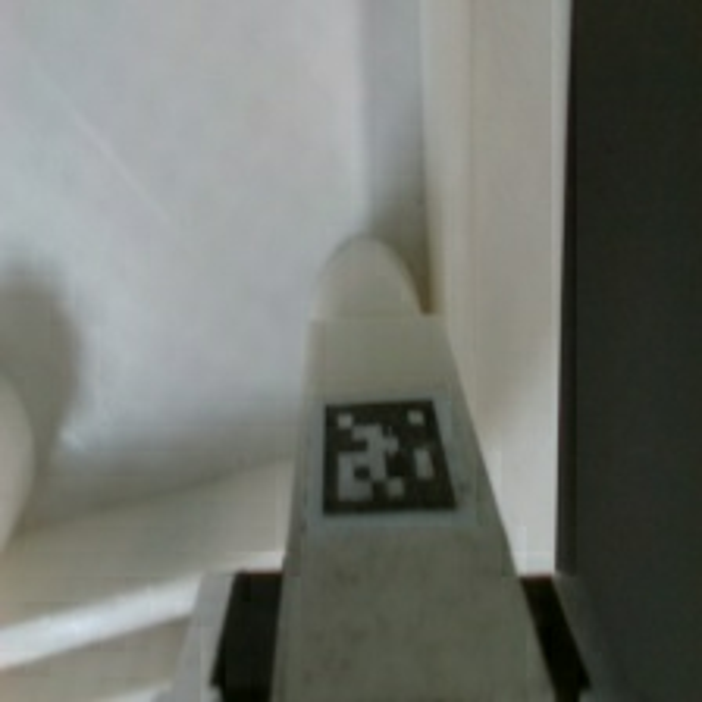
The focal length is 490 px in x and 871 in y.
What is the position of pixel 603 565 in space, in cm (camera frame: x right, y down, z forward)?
(8.5, 4.3, 17.1)

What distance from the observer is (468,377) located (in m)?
0.120

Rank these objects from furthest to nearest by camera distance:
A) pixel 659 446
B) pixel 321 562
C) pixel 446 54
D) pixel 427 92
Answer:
pixel 659 446
pixel 427 92
pixel 446 54
pixel 321 562

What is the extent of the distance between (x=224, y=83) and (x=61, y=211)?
48mm

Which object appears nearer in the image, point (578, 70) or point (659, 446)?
point (578, 70)

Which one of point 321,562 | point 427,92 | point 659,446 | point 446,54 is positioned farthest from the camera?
point 659,446

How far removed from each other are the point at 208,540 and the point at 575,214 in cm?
11.5

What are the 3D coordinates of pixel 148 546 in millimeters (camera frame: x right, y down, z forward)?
(-57, 31, 136)

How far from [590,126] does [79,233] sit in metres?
0.139

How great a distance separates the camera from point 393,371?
93 mm

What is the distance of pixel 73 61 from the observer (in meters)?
0.123

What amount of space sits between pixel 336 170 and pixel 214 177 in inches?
1.28

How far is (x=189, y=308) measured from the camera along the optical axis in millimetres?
138

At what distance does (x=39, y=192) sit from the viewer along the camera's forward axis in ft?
0.425

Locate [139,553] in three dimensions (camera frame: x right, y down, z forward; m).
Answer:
(-0.059, 0.032, 0.135)

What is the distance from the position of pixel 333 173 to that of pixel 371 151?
0.011m

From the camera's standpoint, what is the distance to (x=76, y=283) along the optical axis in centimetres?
13.5

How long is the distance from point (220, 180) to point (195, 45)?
1.9 cm

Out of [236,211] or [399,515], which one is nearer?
[399,515]

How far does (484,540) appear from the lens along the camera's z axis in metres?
0.069

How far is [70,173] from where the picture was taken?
0.129 meters

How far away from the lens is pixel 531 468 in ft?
0.416

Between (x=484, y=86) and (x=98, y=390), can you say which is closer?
(x=484, y=86)
